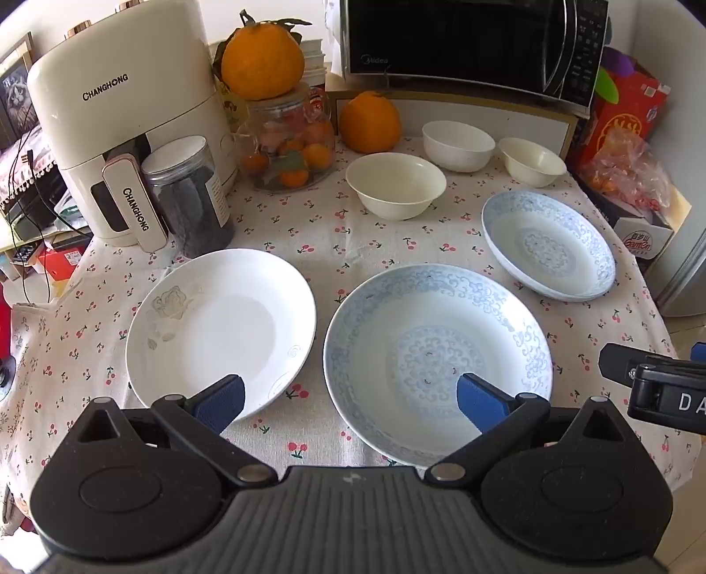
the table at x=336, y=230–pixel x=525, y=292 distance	21.4cm
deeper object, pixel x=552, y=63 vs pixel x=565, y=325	pixel x=552, y=63
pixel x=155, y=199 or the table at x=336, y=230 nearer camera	pixel x=155, y=199
